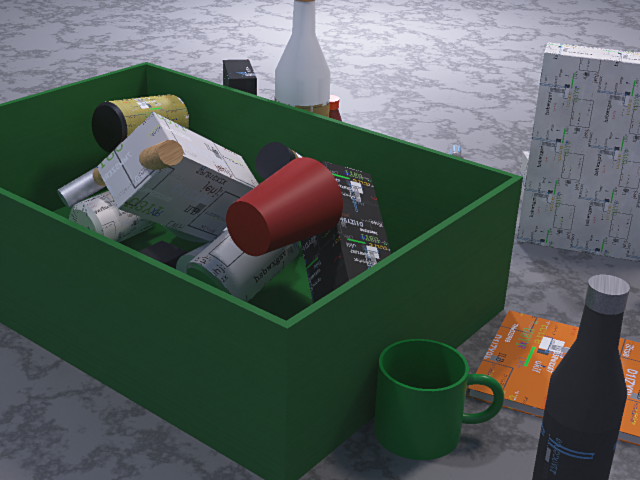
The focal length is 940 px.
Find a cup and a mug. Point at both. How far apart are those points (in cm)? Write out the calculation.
Cup: at (286, 208), depth: about 92.0 cm
Mug: at (426, 411), depth: about 84.3 cm
Offset in the image plane: about 22.4 cm
Depth offset = 92.0 - 84.3 = 7.7 cm
Total distance = sqrt(offset in the image plane^2 + depth offset^2) = sqrt(22.4^2 + 7.7^2) = 23.7 cm
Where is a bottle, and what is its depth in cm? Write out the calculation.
Pixel: (586, 392)
Edges: (552, 373), (626, 387)
Size in pixels = sqrt((626 - 552)^2 + (387 - 373)^2) = 75 px
True size: about 5.7 cm
Depth = focal length * true size / size in pixels = 940 * 5.7 / 75 = 71.4 cm
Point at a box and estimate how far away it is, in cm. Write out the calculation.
Pixel: (178, 187)
Edges: (154, 221), (198, 135)
Size in pixels = sqrt((198 - 154)^2 + (221 - 135)^2) = 97 px
True size: about 10.5 cm
Depth = focal length * true size / size in pixels = 940 * 10.5 / 97 = 101.8 cm
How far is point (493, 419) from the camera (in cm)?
92.5
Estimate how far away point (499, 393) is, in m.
0.874
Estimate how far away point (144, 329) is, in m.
0.875
